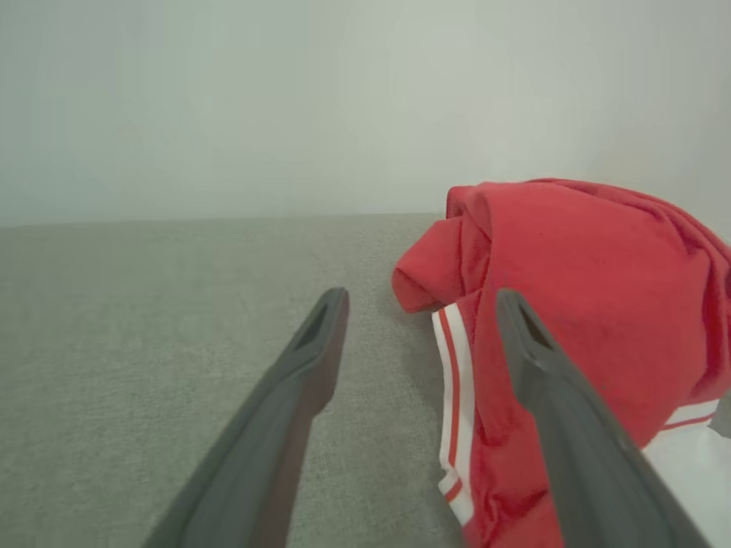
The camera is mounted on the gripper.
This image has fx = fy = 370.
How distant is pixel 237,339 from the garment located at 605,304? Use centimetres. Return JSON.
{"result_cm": 19.3}
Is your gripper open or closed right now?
My gripper is open, with a clear gap between its two fingers.
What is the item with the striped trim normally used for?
It looks like a piece of clothing, which is normally worn on the body.
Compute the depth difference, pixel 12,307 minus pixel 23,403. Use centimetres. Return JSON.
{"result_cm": 5.0}
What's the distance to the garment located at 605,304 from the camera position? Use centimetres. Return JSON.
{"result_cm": 15.4}
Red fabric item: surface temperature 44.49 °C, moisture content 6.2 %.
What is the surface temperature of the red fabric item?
The surface temperature of the red fabric item is 44.49 °C.
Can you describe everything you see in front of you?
A crumpled red piece of fabric with white, red-striped trim lies on the right side of a flat grey surface. Behind the surface is a plain pale wall, and my two dark gripper fingers reach in from the bottom of the view. The left part of the surface is empty.
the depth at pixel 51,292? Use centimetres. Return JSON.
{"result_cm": 23.9}
